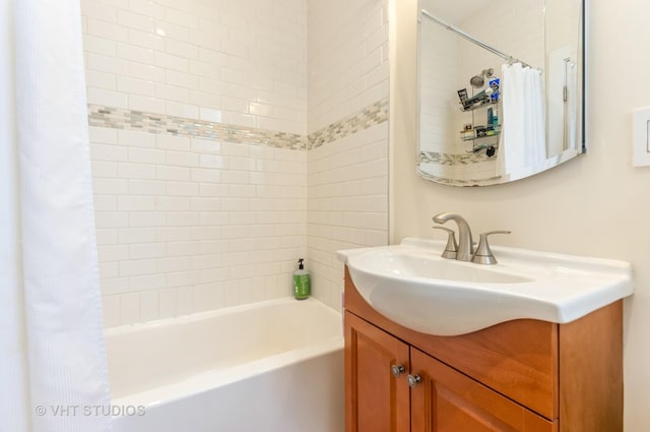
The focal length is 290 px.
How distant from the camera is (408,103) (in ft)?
3.90

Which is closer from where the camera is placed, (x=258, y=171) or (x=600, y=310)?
(x=600, y=310)

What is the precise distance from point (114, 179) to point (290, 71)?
3.85 feet

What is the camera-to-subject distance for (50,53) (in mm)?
638

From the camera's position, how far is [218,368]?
1.57 m

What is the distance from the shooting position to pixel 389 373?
2.65 feet

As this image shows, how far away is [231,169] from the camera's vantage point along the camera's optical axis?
1669 millimetres

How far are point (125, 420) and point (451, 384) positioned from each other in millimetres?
910

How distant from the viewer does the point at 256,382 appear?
102 cm

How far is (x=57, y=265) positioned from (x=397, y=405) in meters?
0.88

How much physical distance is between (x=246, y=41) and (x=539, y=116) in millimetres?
1576

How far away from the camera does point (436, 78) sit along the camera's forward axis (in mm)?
1087

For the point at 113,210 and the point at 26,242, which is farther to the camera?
the point at 113,210

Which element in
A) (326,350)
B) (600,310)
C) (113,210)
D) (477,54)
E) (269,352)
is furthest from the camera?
(269,352)

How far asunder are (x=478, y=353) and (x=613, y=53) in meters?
0.73

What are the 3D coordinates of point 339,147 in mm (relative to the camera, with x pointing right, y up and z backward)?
(79, 367, -1565)

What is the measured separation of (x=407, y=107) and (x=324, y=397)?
4.02 ft

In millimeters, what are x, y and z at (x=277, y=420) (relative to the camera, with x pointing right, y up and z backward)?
(-173, -747, -1062)

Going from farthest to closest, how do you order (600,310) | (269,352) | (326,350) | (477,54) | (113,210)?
(269,352), (113,210), (326,350), (477,54), (600,310)

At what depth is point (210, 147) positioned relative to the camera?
1.61m

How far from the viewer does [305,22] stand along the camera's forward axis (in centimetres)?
188

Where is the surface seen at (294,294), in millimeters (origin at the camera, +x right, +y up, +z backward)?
(-198, -500, -1854)

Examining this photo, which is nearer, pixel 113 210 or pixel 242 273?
pixel 113 210
